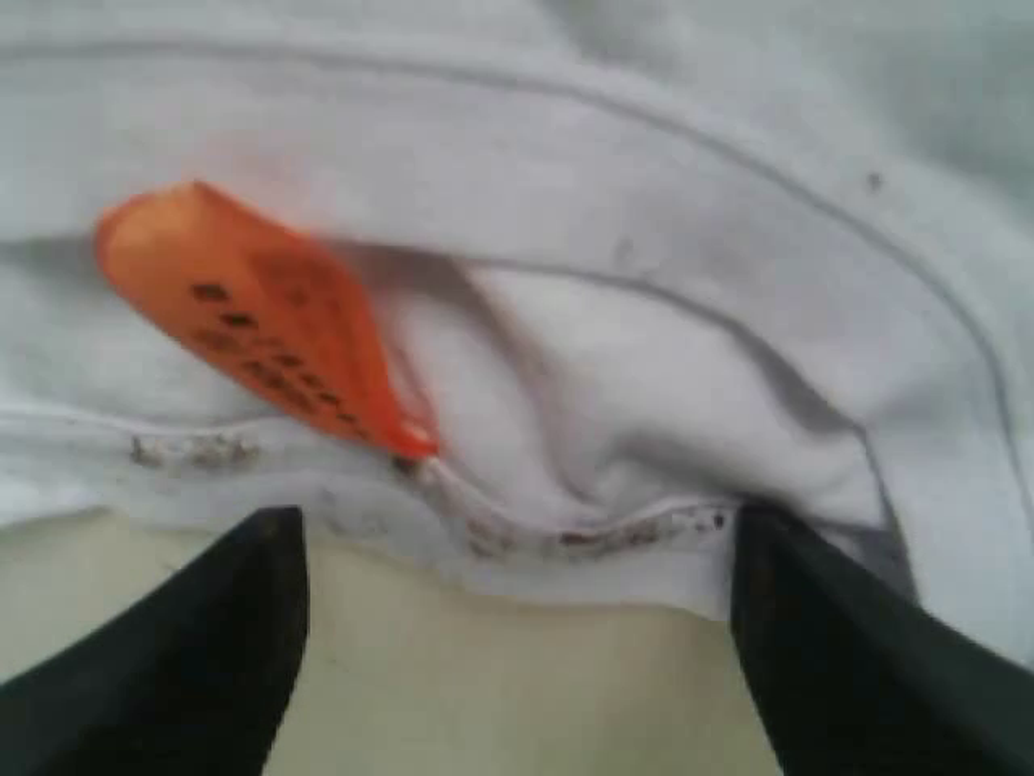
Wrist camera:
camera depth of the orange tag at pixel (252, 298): 7 cm
